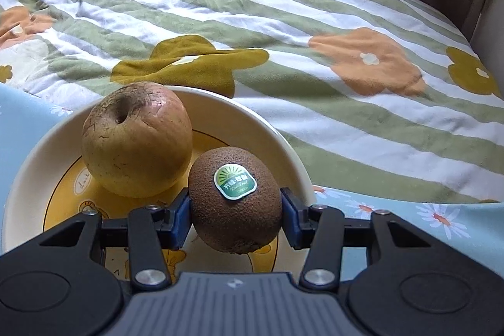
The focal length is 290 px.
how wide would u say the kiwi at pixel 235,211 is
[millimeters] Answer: 40 mm
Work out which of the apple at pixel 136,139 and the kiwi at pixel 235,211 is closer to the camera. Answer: the kiwi
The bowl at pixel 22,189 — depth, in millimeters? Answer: 156 mm
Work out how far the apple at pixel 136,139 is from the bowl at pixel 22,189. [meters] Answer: 0.102 m
